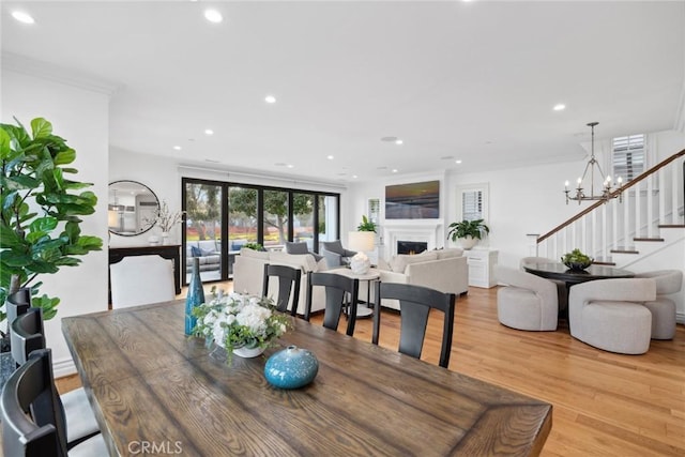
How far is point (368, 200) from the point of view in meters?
9.59

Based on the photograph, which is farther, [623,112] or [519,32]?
[623,112]

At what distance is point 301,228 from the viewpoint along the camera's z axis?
29.3 feet

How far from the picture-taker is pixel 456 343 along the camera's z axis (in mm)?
3566

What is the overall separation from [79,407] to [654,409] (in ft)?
11.6

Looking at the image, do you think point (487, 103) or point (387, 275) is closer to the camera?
point (487, 103)

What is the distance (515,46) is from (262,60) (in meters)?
1.89

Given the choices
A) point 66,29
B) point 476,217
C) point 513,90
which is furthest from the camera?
point 476,217

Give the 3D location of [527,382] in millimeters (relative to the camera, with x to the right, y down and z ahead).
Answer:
(1505, 1256, 2682)

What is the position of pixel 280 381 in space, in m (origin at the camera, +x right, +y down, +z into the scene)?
(-0.22, 0.54, 1.15)

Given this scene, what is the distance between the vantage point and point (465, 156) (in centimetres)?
616

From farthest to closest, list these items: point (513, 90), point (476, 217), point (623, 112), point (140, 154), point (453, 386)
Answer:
point (476, 217), point (140, 154), point (623, 112), point (513, 90), point (453, 386)

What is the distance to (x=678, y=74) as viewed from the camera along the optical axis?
2834 millimetres

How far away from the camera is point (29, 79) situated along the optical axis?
8.65 feet

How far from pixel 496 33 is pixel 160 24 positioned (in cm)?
222

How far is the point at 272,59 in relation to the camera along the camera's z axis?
256 cm

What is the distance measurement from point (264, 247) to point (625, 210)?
678cm

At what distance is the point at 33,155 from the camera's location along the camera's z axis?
2.15 metres

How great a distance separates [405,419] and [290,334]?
883 millimetres

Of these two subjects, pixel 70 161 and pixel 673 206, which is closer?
pixel 70 161

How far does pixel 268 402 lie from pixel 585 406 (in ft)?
7.99

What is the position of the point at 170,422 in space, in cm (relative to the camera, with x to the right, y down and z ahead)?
(-51, 58, 98)

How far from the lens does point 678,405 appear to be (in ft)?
7.72
